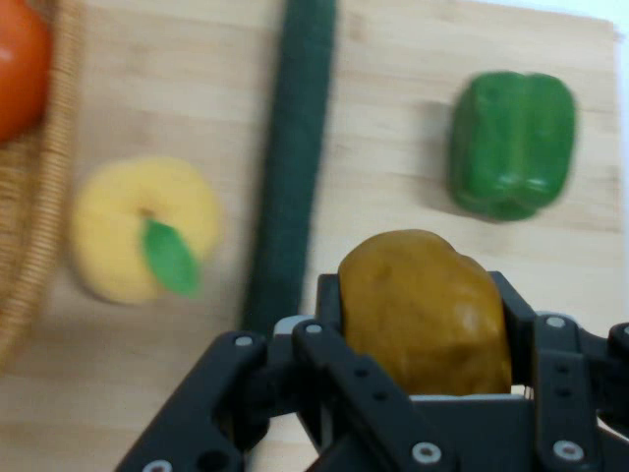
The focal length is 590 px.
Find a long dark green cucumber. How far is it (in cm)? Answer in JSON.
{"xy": [300, 102], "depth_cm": 35.1}
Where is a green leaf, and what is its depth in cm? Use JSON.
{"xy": [171, 261], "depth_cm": 28.7}
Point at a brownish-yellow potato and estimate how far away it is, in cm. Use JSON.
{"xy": [423, 307], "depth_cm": 15.9}
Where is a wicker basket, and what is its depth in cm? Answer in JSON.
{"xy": [37, 220], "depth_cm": 27.8}
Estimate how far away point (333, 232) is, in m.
0.37
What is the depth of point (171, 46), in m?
0.40
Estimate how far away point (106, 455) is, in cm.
31.6
